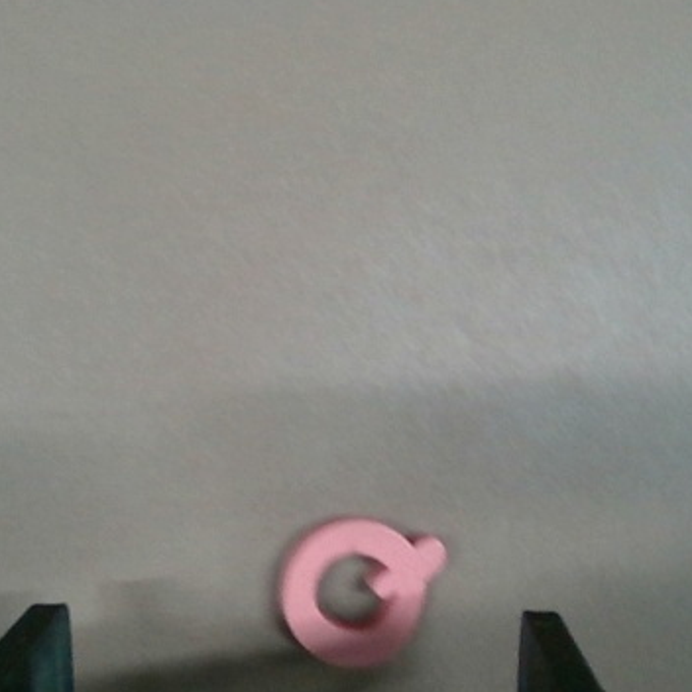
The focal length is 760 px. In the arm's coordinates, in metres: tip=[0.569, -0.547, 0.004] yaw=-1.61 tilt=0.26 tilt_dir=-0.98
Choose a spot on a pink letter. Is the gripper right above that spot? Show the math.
Pink letter: at (358, 590)
Going straight down, the gripper lands at: (293, 642)
Offset right in the picture ≈ 0.017 m
Offset up in the picture ≈ 0.009 m
Picture right, in the arm's axes = (cos(yaw), sin(yaw)) = (cos(-1.61), sin(-1.61)) = (-0.039, -0.999)
Picture up, in the arm's axes = (-sin(yaw), cos(yaw)) = (0.999, -0.039)
Move = offset right * picture right + offset up * picture up = 0.017 * (-0.039, -0.999) + 0.009 * (0.999, -0.039) = (0.008, -0.017) m
Goal = tip + move = (0.569, -0.547) + (0.008, -0.017) = (0.577, -0.564) m
Distance to move = sqrt(0.008^2 + (-0.017)^2) = 0.019 m
Lined up (within 0.02 m)? 0.019 < 0.02, so yes
